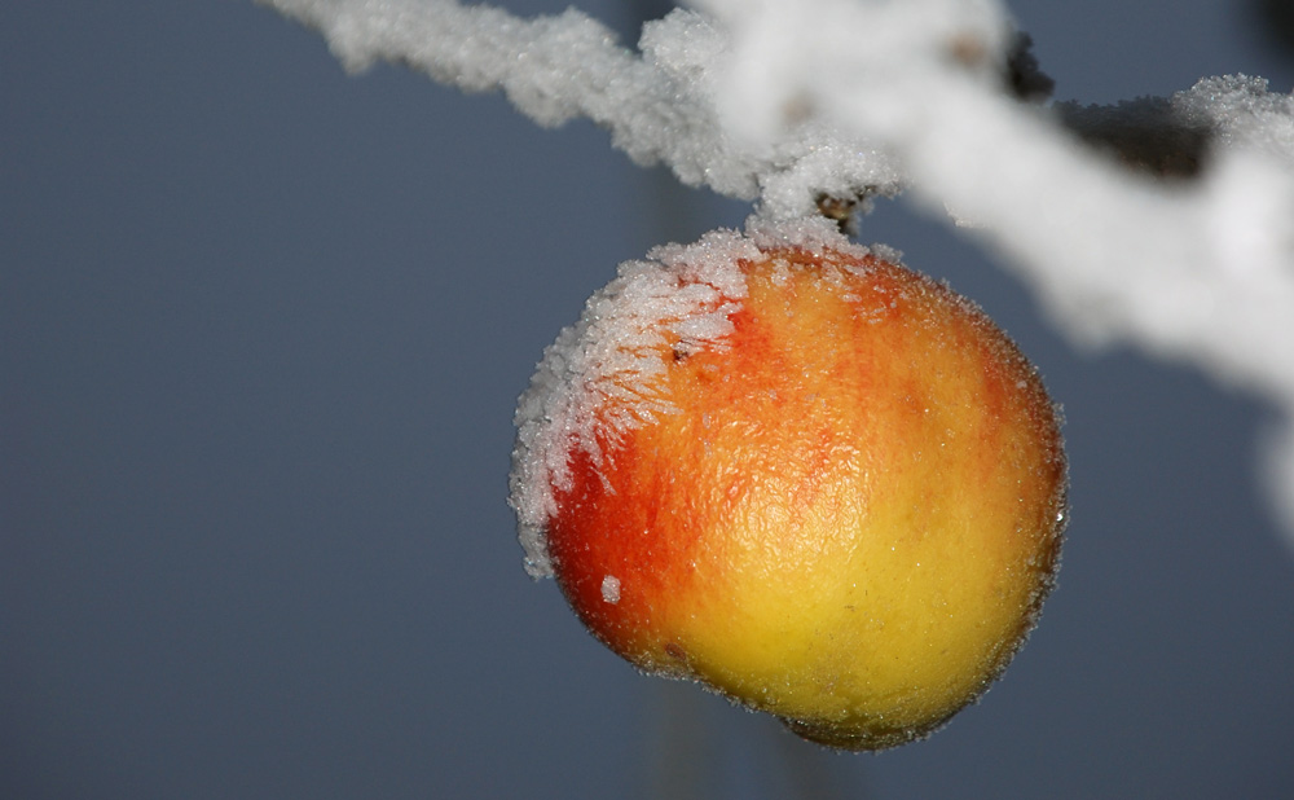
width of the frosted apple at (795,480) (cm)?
6.3 cm
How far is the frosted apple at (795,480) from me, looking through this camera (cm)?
17.7 cm
